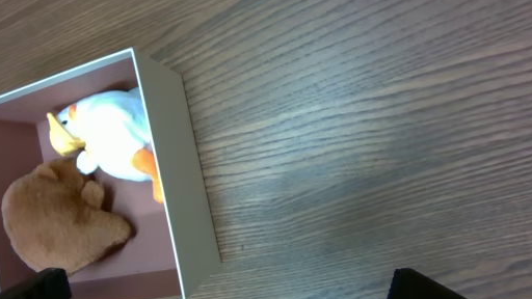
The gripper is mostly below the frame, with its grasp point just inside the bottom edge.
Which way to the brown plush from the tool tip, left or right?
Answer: left
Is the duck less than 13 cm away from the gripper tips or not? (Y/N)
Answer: N
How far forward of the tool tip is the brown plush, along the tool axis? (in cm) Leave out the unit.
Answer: 17.0
